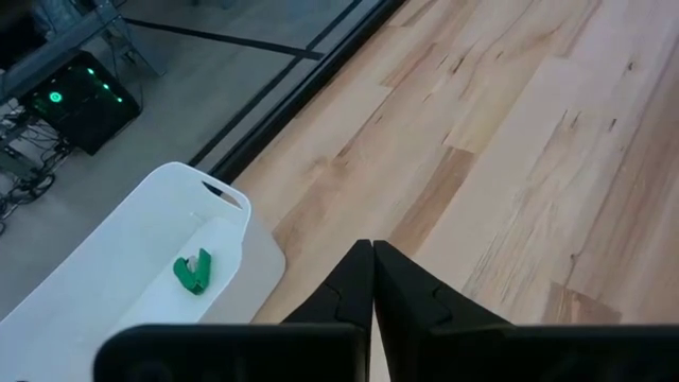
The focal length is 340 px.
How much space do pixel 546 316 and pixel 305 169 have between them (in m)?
0.25

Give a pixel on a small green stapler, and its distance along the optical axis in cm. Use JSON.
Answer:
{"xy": [193, 272], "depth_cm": 30.6}

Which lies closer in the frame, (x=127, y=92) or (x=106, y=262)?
(x=106, y=262)

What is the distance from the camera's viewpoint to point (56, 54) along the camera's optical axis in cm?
220.8

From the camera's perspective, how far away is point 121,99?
7.833 ft

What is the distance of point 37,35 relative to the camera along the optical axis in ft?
8.36

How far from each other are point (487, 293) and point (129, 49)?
129.88 inches

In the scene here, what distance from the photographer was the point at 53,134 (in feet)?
7.67

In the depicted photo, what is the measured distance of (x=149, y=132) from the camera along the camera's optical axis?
89.76 inches

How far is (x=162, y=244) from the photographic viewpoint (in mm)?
325

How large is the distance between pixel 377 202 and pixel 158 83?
2.89 meters

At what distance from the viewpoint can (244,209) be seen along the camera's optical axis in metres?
0.26

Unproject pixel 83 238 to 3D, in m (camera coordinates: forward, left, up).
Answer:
(1.851, 1.407, -0.239)

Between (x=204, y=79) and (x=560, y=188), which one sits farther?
(x=204, y=79)

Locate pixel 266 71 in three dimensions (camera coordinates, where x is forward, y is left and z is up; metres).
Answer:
(2.257, 0.493, 0.808)

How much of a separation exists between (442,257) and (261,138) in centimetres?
25.2

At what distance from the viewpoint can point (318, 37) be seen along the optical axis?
2301mm

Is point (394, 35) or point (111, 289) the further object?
point (394, 35)
